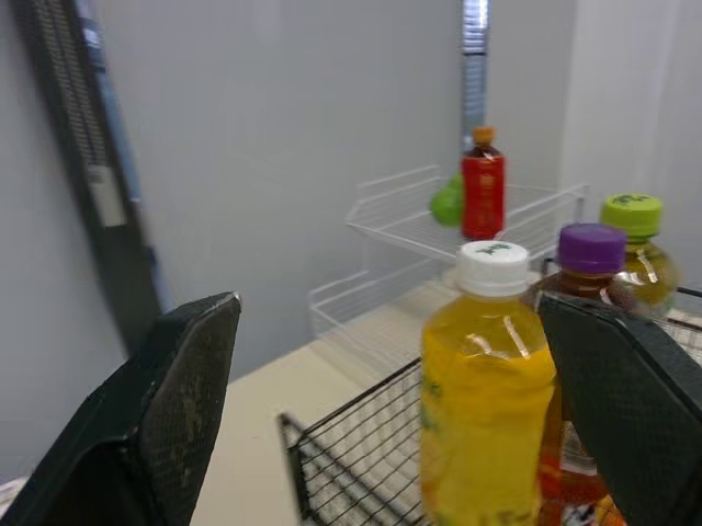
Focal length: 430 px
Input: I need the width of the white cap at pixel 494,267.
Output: Best guess: 0.029 m.
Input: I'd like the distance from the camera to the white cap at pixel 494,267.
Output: The camera is 0.176 m from the white cap at pixel 494,267.
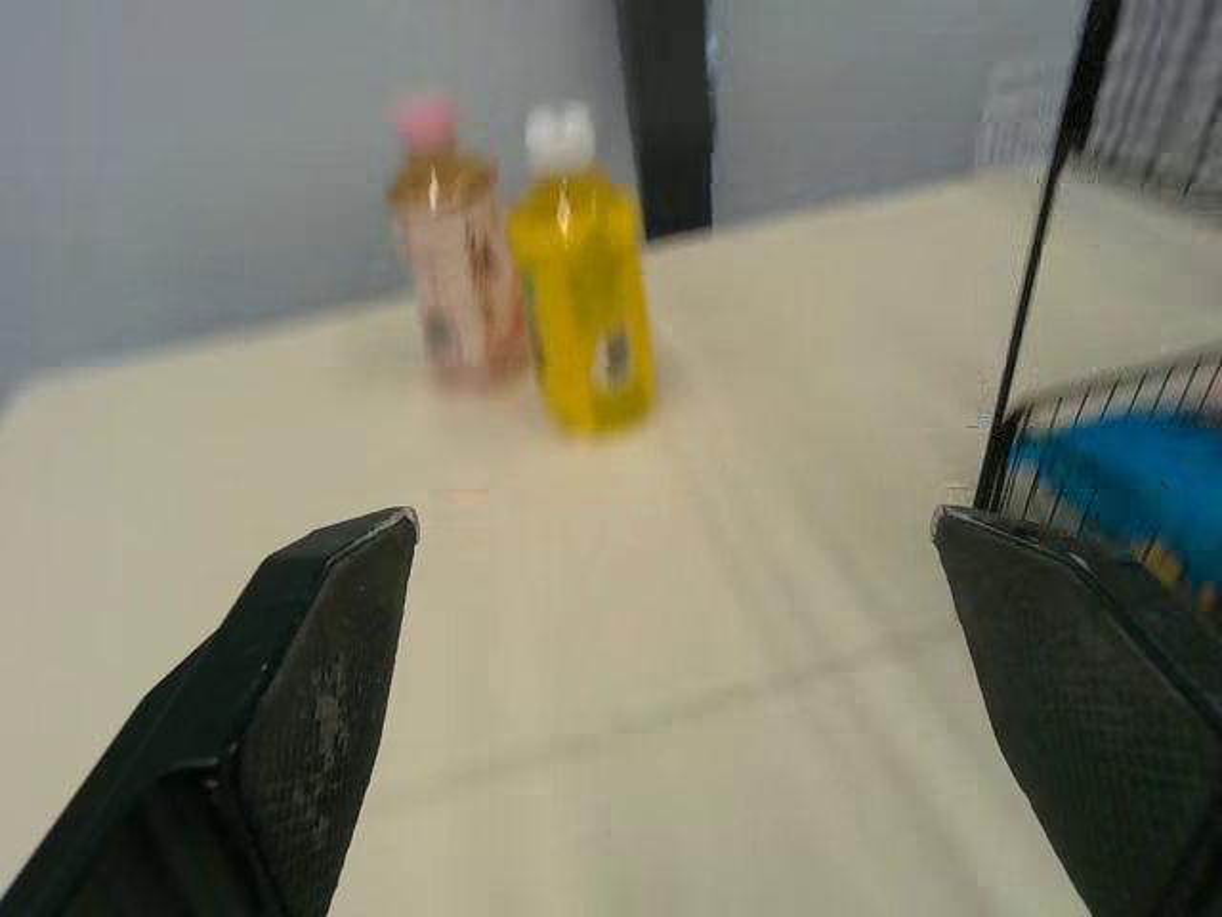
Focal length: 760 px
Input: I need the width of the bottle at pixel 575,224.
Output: Best guess: 0.053 m.
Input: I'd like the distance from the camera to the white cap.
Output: The camera is 0.313 m from the white cap.
